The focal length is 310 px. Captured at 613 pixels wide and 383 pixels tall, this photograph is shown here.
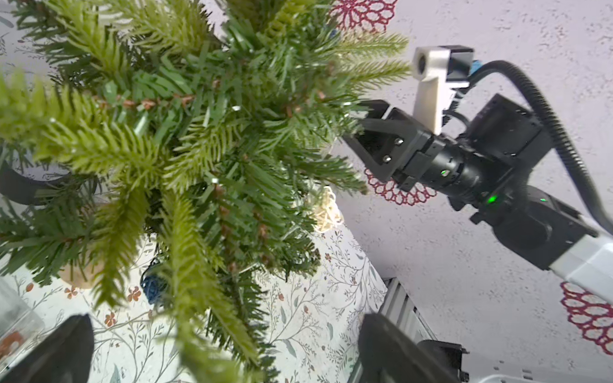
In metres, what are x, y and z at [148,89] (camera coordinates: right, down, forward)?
(-0.060, -0.036, 0.104)

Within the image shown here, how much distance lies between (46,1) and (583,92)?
77.8 centimetres

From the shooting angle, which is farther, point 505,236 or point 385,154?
point 505,236

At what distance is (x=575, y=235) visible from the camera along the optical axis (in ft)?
1.218

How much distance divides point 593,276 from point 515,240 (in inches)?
2.40

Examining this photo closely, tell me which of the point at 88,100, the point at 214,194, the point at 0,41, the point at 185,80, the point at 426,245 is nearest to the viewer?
the point at 88,100

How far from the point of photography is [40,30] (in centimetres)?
10.3

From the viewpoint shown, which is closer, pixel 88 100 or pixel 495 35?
pixel 88 100

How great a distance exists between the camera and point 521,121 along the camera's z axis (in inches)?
14.13

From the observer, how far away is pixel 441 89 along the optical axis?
344mm

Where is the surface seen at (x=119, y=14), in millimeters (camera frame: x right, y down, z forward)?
(-75, -67, 104)

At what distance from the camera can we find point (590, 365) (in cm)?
76.6

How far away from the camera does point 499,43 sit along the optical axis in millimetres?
654

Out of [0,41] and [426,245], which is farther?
[426,245]

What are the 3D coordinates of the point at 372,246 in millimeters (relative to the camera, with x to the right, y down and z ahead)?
(159, 131, 888)

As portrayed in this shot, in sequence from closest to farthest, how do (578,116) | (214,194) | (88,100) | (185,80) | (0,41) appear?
1. (88,100)
2. (185,80)
3. (214,194)
4. (0,41)
5. (578,116)

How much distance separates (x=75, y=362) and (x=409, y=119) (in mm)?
336

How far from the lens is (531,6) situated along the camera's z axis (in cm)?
62.1

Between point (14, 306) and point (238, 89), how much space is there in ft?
0.998

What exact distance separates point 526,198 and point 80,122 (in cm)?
41.5

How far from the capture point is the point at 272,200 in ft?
0.471

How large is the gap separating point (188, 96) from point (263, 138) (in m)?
0.038

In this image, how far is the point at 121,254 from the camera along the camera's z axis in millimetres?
96
